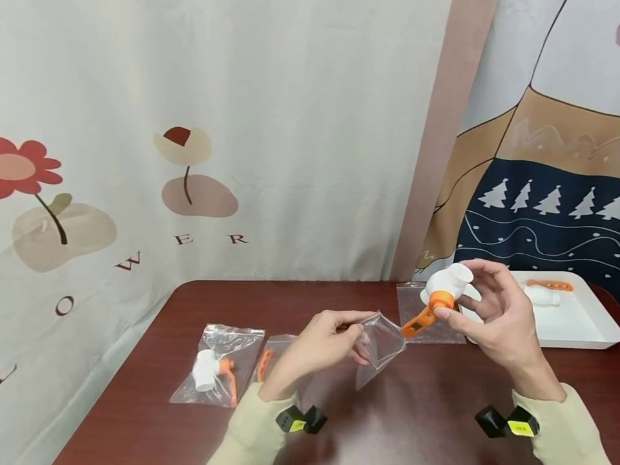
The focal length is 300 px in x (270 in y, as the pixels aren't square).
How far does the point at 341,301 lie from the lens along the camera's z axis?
0.690 m

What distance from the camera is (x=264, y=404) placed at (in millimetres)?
352

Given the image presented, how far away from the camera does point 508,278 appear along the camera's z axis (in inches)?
12.86

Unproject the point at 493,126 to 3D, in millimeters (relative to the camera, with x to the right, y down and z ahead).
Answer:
(285, -184, 443)

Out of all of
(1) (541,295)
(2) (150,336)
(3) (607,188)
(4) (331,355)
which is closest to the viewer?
(4) (331,355)

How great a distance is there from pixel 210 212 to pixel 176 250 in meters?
0.150

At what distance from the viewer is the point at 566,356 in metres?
0.481

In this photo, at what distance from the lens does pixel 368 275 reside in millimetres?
717

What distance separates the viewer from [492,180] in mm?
507

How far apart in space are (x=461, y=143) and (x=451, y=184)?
0.085 m

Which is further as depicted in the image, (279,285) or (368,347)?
(279,285)

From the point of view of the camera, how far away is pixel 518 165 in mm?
487

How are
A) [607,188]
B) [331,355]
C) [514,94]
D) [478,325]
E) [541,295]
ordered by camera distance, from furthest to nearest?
1. [541,295]
2. [607,188]
3. [514,94]
4. [331,355]
5. [478,325]

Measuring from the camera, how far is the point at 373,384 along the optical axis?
1.725 feet

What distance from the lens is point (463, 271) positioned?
344 millimetres

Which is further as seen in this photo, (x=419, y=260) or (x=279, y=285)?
(x=279, y=285)

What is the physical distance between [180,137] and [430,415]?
0.637 metres

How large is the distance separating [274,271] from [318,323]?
1.174 ft

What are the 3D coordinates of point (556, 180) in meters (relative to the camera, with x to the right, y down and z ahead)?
(0.440, -0.104, 0.494)

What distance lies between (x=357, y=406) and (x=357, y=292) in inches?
10.57

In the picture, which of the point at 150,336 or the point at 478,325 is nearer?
the point at 478,325

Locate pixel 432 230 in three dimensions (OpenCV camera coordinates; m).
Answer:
(0.251, -0.004, 0.598)

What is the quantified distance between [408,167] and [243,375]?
1.651 ft
